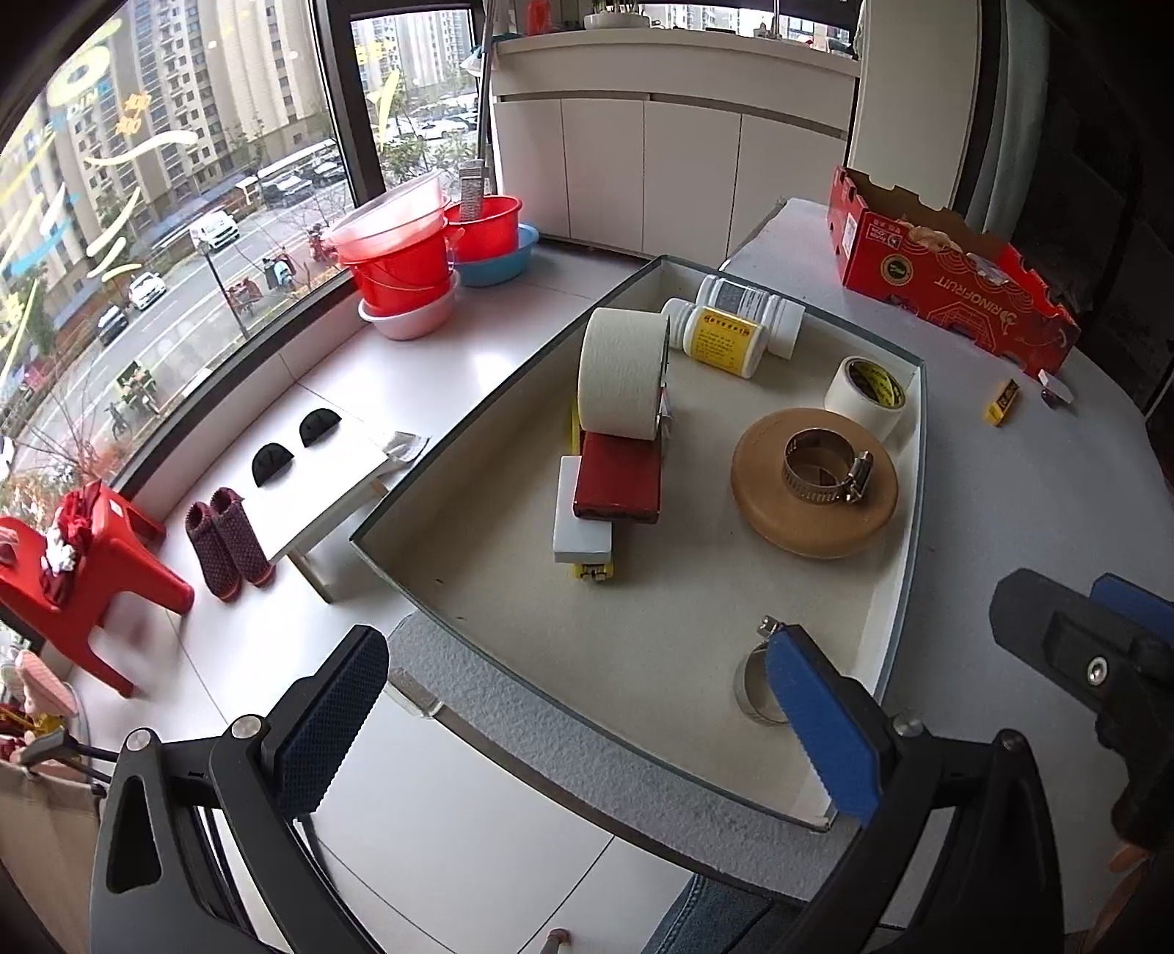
(1) Which direction, right or left, is a sideways-moving arm going if it passes over the white tape roll located at 625,346 before the masking tape roll located at 870,405?
Options: left | right
Solution: right
(2) Going straight to the masking tape roll located at 870,405 from the white tape roll located at 625,346, does the wrist move toward the image's right or left side?
Options: left | right
Solution: right
(3) If the camera pans steadily, which direction, right or left, makes the red box located at 894,256 drop out of view soonest?
Options: left | right
Solution: left
